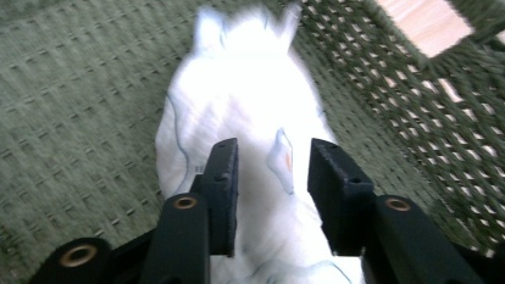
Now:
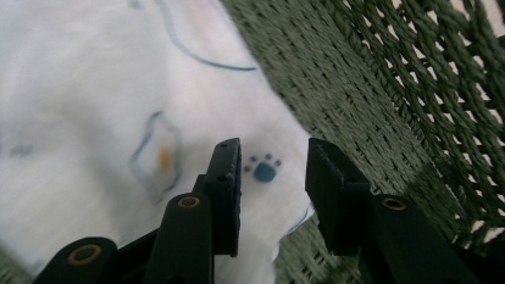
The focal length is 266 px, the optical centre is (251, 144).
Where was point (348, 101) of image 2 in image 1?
[366, 150]
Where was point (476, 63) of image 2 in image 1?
[449, 119]
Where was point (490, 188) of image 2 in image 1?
[490, 215]
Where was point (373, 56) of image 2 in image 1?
[382, 119]
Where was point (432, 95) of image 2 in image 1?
[428, 144]
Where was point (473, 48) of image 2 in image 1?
[444, 109]
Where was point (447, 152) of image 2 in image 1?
[450, 189]
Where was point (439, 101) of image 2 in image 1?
[435, 148]
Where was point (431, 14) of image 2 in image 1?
[414, 90]
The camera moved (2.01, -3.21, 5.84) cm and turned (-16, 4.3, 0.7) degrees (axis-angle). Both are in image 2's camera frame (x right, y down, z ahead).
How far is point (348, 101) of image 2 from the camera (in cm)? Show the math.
Match in image 1: (366, 150)
Lens distortion: small
With the camera's turn undone = (366, 150) rotated by (16, -4.3, -0.7) degrees = (346, 74)
Parallax in y = 74 - 101 = -27 px
Pixels from centre = 74 - 144 = -70 px
Depth = (focal length × move down - pixels from centre × move ahead) / parallax = (266 × (-3.21) - (-70) × 5.84) / (-27) = (-853.86 - (-408.8)) / (-27) = -445.06 / (-27) = 16.5 cm
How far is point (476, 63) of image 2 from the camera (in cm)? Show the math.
Match in image 1: (449, 119)
Lens distortion: small
With the camera's turn undone = (449, 119) rotated by (16, -4.3, -0.7) degrees = (431, 41)
Parallax in x = 431 - 476 = -45 px
Pixels from centre = 431 - 251 = 180 px
Depth = (focal length × move right - pixels from centre × move ahead) / parallax = (266 × 2.01 - 180 × 5.84) / (-45) = (534.66 - 1051.2) / (-45) = -516.54 / (-45) = 11.5 cm
